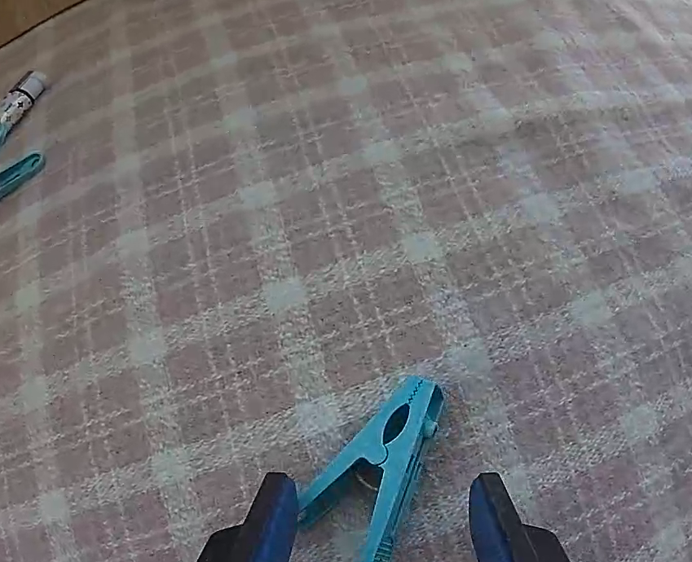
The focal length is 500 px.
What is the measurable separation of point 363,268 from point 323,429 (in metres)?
0.05

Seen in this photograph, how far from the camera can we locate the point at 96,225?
0.17 meters

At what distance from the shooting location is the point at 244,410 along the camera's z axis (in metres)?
0.14

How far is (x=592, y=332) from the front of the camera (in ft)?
0.46

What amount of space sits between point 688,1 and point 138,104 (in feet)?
1.02

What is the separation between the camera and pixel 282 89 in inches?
7.46

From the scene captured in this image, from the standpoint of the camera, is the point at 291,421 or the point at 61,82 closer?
the point at 291,421

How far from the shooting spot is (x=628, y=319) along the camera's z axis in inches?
5.52

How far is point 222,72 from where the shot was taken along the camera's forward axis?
19.8 cm

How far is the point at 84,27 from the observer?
23.2 cm

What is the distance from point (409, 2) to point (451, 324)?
6.33 inches

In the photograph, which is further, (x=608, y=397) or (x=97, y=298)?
(x=97, y=298)

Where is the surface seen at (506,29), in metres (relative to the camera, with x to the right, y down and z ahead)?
(0.069, -0.117, 0.199)

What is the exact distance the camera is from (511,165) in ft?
0.55

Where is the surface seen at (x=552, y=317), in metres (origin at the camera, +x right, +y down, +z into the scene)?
(0.062, 0.010, 0.143)

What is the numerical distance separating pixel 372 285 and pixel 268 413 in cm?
4.9

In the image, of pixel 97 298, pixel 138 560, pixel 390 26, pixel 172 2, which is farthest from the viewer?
pixel 172 2

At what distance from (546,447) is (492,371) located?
2.7 centimetres

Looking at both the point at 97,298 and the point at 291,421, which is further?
the point at 97,298

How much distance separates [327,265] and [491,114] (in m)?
0.09

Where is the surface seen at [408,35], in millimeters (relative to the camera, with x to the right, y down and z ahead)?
(25, -108, 199)

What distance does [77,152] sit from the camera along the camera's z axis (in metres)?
0.19

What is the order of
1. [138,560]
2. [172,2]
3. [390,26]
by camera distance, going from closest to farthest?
[138,560] < [390,26] < [172,2]
